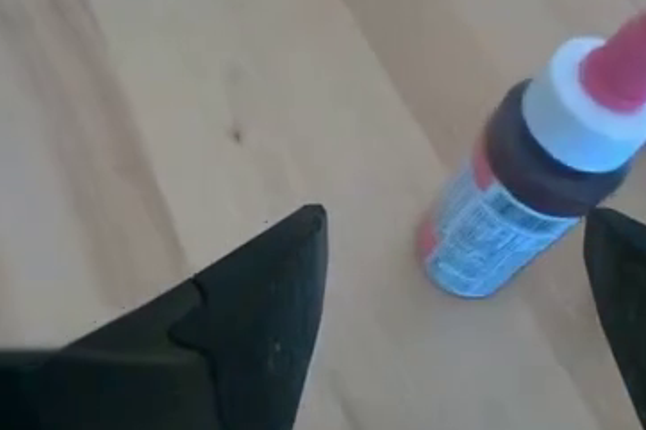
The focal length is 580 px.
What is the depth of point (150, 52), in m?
0.210
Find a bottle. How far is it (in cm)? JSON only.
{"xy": [571, 125], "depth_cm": 11.9}
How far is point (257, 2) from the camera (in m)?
0.233
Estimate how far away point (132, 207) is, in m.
0.179
